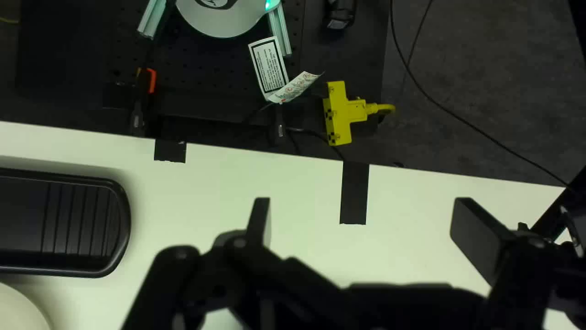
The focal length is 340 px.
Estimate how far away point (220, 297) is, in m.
0.115
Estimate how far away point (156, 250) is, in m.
0.558
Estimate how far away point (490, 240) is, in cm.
12.8
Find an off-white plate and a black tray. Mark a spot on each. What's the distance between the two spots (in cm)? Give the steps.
Off-white plate: pixel (21, 315), depth ~ 52.3 cm
Black tray: pixel (66, 211), depth ~ 52.6 cm
Difference in the image plane ~ 17.5 cm
Depth difference = 52.6 - 52.3 = 0.3 cm
Total distance = sqrt(difference in the image plane**2 + depth difference**2) = sqrt(17.5**2 + 0.3**2) = 17.5 cm
